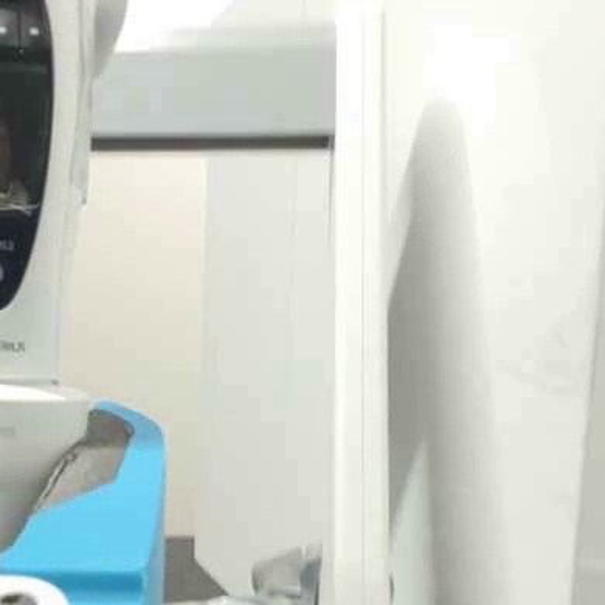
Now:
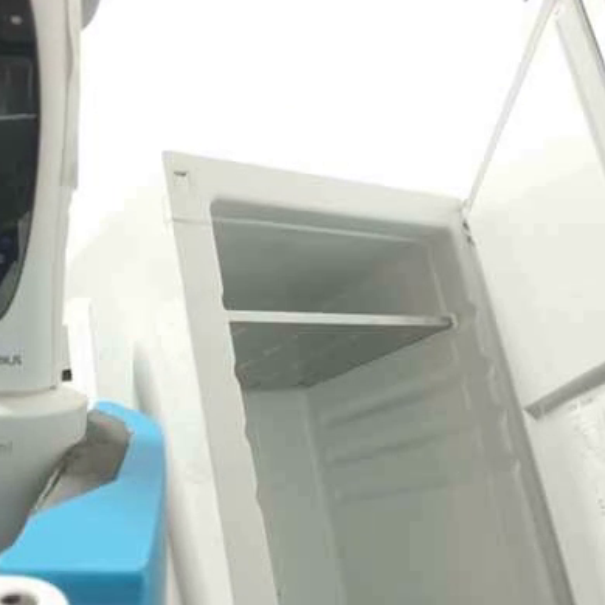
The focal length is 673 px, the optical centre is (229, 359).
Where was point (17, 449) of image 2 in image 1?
moved
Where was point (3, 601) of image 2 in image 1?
on the gripper
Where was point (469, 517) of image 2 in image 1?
out of view
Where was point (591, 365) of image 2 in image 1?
out of view
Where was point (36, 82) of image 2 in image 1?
moved
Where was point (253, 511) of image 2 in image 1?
out of view
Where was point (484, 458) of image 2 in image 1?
out of view
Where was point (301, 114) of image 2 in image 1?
out of view
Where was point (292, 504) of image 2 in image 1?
hidden
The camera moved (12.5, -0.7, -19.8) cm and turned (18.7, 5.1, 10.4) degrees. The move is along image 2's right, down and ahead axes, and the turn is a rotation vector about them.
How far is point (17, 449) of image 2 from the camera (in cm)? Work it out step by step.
Same point in image 1: it moved, so can't triangulate
Estimated depth ≈ 11.0 cm
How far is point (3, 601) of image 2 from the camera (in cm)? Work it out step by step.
Same point in image 1: it moves with the camera, so can't triangulate
Estimated depth ≈ 7.0 cm
